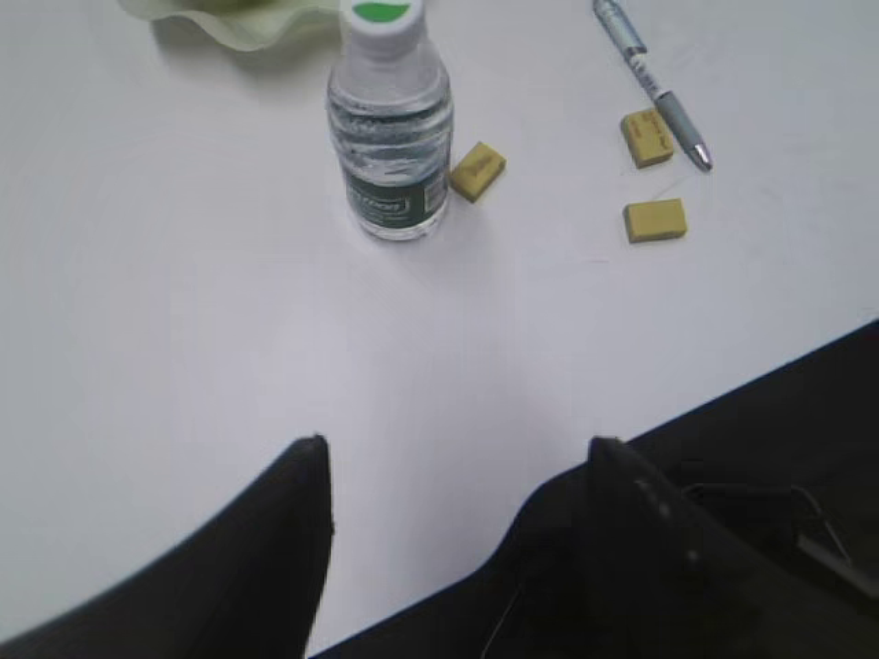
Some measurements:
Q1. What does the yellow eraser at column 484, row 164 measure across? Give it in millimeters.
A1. 22mm

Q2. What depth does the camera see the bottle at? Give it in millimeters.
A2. 271mm

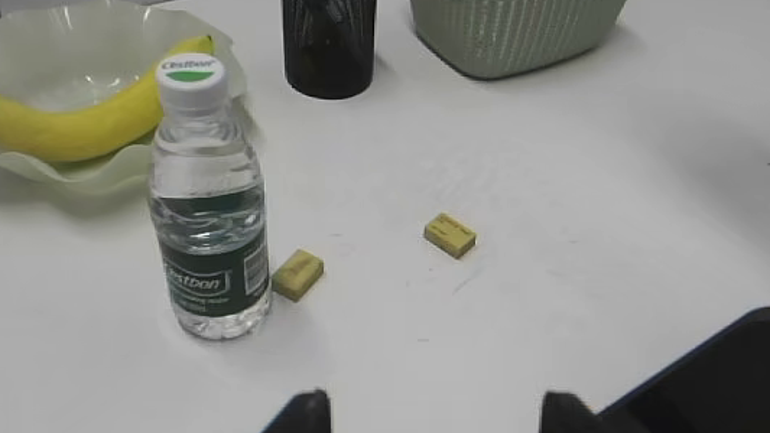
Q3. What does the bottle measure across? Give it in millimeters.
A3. 55mm

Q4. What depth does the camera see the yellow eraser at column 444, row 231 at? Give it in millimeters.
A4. 495mm

